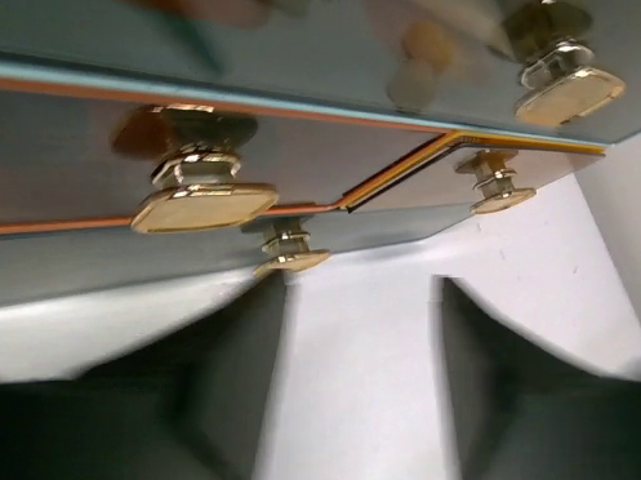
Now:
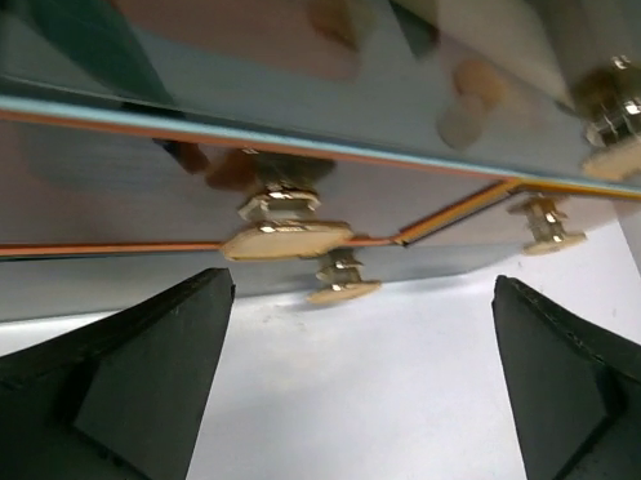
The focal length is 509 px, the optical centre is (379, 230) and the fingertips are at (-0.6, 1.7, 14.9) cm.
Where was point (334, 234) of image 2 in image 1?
[258, 197]
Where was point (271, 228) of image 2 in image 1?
[184, 194]
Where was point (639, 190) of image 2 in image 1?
[587, 141]
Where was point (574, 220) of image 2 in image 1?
[523, 175]
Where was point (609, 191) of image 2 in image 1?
[555, 143]
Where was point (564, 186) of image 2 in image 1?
[504, 138]
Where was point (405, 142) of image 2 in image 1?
[337, 95]
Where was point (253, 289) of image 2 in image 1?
[197, 267]
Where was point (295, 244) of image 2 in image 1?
[219, 212]
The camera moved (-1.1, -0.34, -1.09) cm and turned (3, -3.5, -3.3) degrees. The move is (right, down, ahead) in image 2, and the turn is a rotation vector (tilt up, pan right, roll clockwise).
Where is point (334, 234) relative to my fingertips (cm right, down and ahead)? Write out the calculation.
Same point in image 1: (258, 197)
Lens distortion: small
Without the rotation = (258, 197) rotated by (-3, 3.5, 3.3) degrees = (292, 218)
Shift in x = 292 - 334 = -42 px
Pixels from centre = 292 - 379 = -87 px
Depth = (focal length * move right - pixels from centre * move ahead) / shift = (509 * (-1.1) - (-87) * (-1.09)) / (-42) = (-559.9 - 94.83) / (-42) = -654.73 / (-42) = 15.6 cm
Right of the camera = (x - centre x) * depth / focal length = (334 - 379) * 15.6 / 509 = -1.4 cm
Down from the camera = (y - centre y) * depth / focal length = (234 - 230) * 15.6 / 509 = 0.1 cm
Offset = (right, down, depth) - fingertips = (-1.4, 0.1, 15.6) - (-0.6, 1.7, 14.9) = (-0.8, -1.6, 0.7) cm
Is that point where the fingertips would close? no
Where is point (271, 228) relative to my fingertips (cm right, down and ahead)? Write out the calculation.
Same point in image 1: (184, 194)
Lens distortion: small
Without the rotation = (184, 194) rotated by (-3, 3.5, 3.3) degrees = (221, 211)
Shift in x = 221 - 271 = -50 px
Pixels from centre = 221 - 379 = -158 px
Depth = (focal length * move right - pixels from centre * move ahead) / shift = (509 * (-1.1) - (-158) * (-1.09)) / (-50) = (-559.9 - 172.22) / (-50) = -732.12 / (-50) = 14.6 cm
Right of the camera = (x - centre x) * depth / focal length = (271 - 379) * 14.6 / 509 = -3.1 cm
Down from the camera = (y - centre y) * depth / focal length = (228 - 230) * 14.6 / 509 = -0.1 cm
Offset = (right, down, depth) - fingertips = (-3.1, -0.1, 14.6) - (-0.6, 1.7, 14.9) = (-2.5, -1.8, -0.3) cm
Is that point where the fingertips would close? maybe
